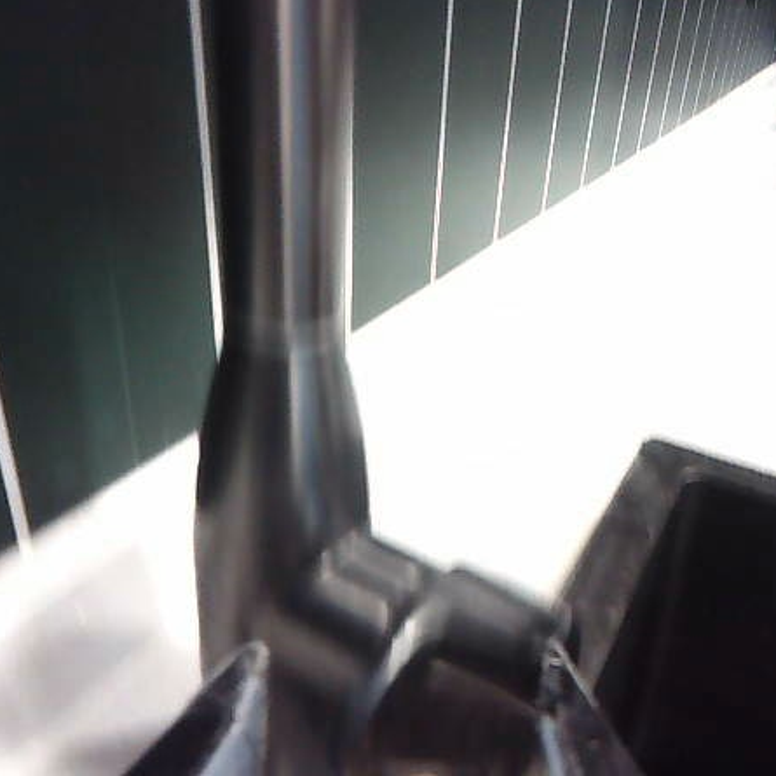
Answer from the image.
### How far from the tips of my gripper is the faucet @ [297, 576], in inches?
Around 3.3 in to the faucet @ [297, 576].

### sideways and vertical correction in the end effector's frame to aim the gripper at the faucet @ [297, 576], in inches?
Go 1.2 in to the left and 1.8 in down.

